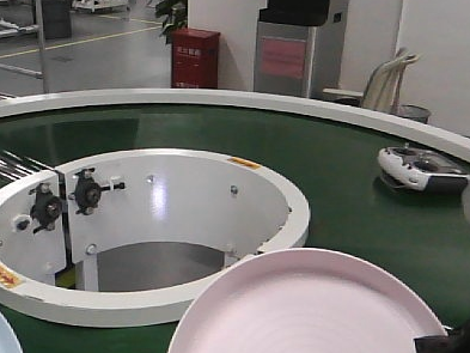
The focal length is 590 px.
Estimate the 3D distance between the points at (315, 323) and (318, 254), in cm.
4.7
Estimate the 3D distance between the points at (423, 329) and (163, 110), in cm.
149.1
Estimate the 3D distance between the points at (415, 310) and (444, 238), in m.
0.792
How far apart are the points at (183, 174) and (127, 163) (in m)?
0.132
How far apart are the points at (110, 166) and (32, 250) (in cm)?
25.6
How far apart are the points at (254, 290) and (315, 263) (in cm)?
4.6
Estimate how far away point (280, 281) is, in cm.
41.2
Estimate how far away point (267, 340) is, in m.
0.396
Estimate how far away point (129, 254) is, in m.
2.543
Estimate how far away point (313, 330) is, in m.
0.394
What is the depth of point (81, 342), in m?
0.817
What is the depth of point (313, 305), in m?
0.402
